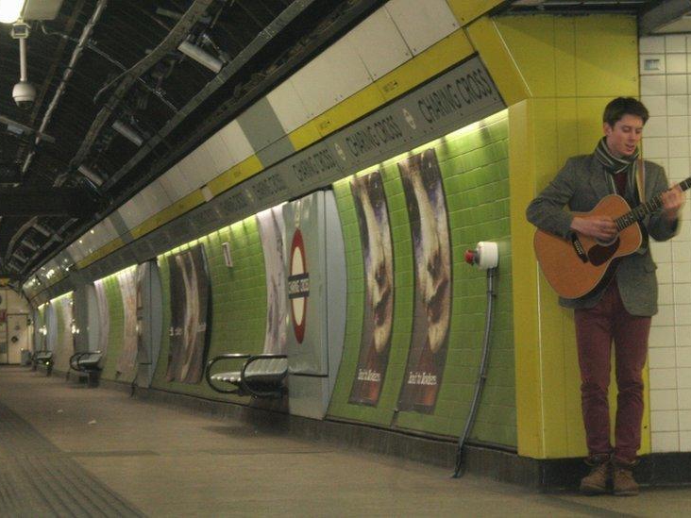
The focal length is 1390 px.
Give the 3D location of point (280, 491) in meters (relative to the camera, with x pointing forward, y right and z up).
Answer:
(8.45, -0.39, -1.41)

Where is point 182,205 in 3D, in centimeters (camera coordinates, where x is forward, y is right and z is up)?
(1860, -218, 72)

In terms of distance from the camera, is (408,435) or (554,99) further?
(408,435)

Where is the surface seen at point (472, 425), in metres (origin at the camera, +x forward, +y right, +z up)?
(9.16, 0.84, -1.09)

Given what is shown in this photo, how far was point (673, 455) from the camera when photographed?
8.19 m

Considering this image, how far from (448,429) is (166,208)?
10760 millimetres

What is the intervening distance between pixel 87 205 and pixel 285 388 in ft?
43.6

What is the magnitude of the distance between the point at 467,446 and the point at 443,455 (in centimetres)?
51

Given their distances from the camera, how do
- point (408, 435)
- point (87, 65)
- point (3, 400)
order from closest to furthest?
point (408, 435)
point (87, 65)
point (3, 400)

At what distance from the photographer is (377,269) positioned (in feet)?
38.3

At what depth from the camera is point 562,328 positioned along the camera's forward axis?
8.11m

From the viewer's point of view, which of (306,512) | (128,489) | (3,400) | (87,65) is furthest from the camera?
(3,400)

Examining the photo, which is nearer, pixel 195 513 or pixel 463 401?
pixel 195 513

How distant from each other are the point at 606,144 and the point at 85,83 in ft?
43.8

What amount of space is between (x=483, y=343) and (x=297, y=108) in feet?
12.2

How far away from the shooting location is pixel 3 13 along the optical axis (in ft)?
38.1

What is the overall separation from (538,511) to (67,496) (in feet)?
9.51

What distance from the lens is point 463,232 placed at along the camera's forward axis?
31.8 ft

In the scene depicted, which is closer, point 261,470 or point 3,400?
point 261,470

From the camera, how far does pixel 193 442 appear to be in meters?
12.8

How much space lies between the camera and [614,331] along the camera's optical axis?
781 cm

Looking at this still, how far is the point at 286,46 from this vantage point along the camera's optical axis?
13654 mm

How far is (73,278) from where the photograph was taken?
117 ft
